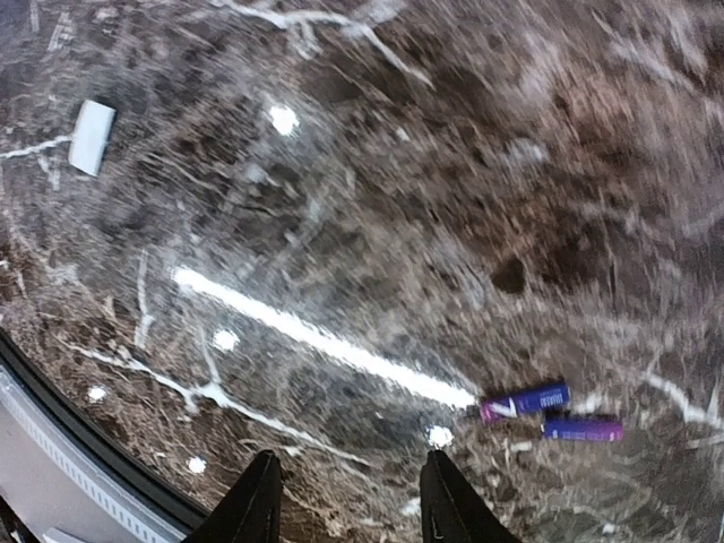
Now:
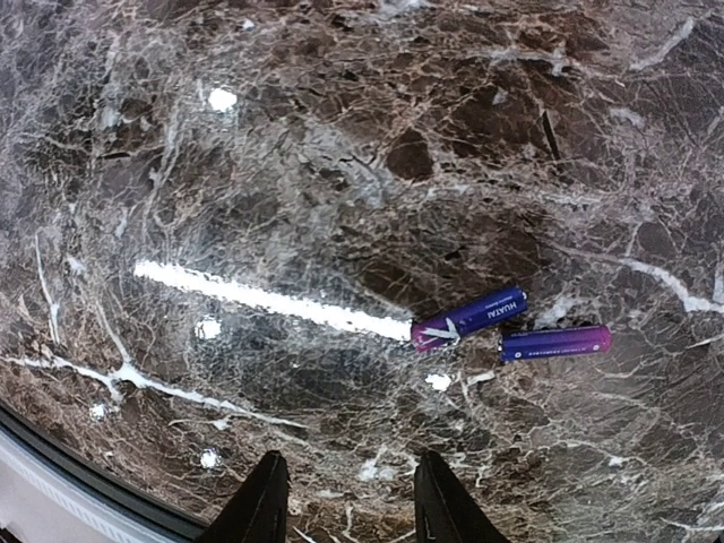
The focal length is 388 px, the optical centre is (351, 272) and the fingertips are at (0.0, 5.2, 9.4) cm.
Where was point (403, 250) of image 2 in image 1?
[489, 345]
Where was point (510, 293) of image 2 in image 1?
[559, 389]
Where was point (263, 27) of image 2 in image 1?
[417, 144]
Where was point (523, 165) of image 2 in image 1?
[588, 297]
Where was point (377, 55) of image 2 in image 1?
[503, 193]
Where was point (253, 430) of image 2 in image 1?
[323, 460]
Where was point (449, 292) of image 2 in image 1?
[514, 381]
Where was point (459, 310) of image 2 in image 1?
[521, 396]
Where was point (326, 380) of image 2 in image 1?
[401, 431]
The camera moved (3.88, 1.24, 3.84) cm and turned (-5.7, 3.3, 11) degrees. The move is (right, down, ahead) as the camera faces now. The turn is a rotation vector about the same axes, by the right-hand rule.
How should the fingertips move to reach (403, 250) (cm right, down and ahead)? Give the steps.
Same point in image 1: (489, 345)
Lens distortion: too large to triangulate
Depth by eye ≈ 13.5 cm
Right of the camera = (x − centre x) × depth ÷ focal length = (403 − 351) × 13.5 ÷ 388 = 1.8 cm
Down from the camera = (y − centre y) × depth ÷ focal length = (250 − 272) × 13.5 ÷ 388 = -0.8 cm
Offset = (right, down, depth) − fingertips = (1.8, -0.8, 13.5) − (0.0, 5.2, 9.4) = (1.8, -6.0, 4.1) cm
Between the fingers? no
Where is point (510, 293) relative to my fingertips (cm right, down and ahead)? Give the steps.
Same point in image 1: (559, 389)
Lens distortion: too large to triangulate
Depth by eye ≈ 12.4 cm
Right of the camera ≈ 5.4 cm
Down from the camera ≈ 0.7 cm
Offset = (right, down, depth) − fingertips = (5.4, 0.7, 12.4) − (0.0, 5.2, 9.4) = (5.4, -4.5, 3.0) cm
Between the fingers? no
